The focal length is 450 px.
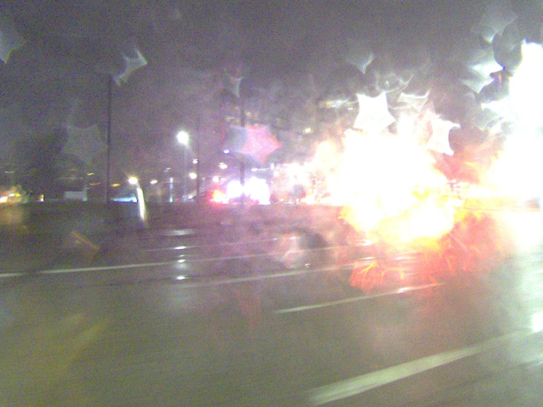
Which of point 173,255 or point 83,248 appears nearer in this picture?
point 173,255

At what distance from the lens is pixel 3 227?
50.9 feet

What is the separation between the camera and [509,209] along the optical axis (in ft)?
140

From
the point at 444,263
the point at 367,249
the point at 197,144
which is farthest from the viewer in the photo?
the point at 197,144

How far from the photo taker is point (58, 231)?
46.9 ft

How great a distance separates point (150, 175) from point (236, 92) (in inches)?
1918

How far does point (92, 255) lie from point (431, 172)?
55.0 metres

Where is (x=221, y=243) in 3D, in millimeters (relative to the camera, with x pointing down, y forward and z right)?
(925, 11403, -1168)

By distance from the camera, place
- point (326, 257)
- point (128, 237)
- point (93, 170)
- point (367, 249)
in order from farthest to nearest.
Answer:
point (93, 170) → point (128, 237) → point (367, 249) → point (326, 257)

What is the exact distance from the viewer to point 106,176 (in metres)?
31.6

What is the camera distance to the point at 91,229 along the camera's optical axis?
14666 millimetres

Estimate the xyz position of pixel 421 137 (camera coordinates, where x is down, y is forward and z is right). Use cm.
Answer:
(-843, 5818, 1991)

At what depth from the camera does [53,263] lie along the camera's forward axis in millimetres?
8934

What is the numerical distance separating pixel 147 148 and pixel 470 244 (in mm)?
69702

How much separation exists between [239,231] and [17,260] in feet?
20.9

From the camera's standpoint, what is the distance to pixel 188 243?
454 inches

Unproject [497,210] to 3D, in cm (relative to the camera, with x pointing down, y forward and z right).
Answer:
(72, 4447, 2326)

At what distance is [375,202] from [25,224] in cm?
2796

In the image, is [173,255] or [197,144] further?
[197,144]

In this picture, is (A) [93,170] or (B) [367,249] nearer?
(B) [367,249]

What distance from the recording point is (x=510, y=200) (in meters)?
42.7

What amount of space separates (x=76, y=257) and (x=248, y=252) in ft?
10.9

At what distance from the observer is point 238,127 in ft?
98.7
